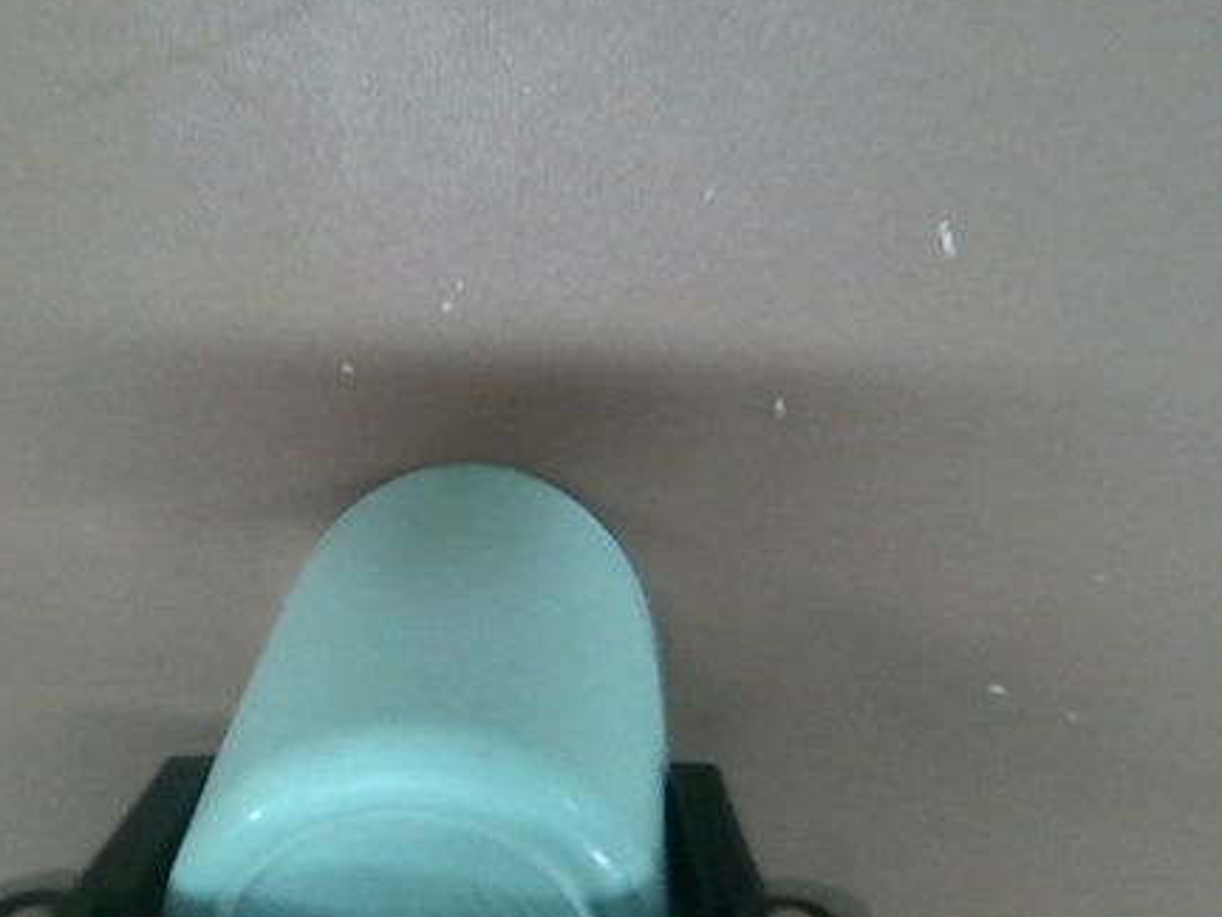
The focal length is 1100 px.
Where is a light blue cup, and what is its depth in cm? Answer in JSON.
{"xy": [417, 907], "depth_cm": 11.5}
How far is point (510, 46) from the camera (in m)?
0.179
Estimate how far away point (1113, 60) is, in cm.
17.8
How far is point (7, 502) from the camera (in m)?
0.192
